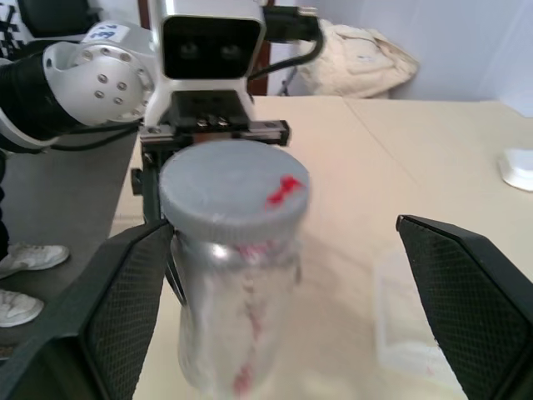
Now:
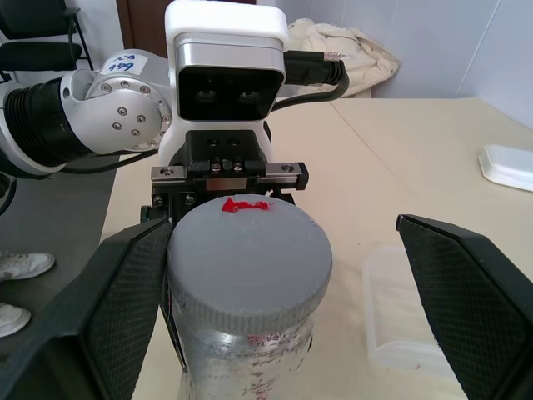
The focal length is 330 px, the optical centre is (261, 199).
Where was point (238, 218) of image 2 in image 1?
moved
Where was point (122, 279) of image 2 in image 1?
on the gripper
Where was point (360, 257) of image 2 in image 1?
[371, 257]
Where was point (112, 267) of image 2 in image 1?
on the gripper
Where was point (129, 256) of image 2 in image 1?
on the gripper
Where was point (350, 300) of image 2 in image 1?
[359, 300]
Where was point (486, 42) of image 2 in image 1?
[511, 43]
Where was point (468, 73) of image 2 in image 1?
[490, 76]
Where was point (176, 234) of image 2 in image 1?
moved
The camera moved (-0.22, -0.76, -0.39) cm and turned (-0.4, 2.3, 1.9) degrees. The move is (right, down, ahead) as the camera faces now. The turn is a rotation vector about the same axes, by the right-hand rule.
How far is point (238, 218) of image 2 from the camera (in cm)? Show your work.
Same point in image 1: it moved, so can't triangulate
Depth by eye ≈ 10.0 cm
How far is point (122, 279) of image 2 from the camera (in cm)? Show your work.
Same point in image 1: it moves with the camera, so can't triangulate
Depth by eye ≈ 6.6 cm
